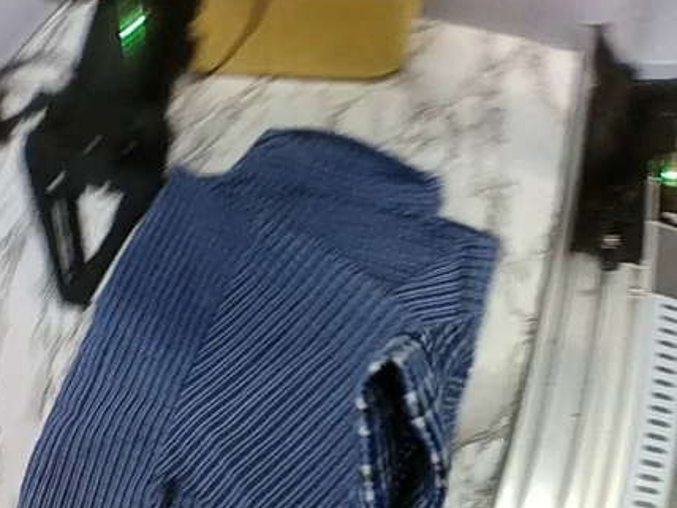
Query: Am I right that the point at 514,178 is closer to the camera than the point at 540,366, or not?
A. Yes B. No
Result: B
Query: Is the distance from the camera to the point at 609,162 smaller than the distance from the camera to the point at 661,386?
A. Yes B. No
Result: B
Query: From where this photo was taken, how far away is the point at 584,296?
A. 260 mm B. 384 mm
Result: B
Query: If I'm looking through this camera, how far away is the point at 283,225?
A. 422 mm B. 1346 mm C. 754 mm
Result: A
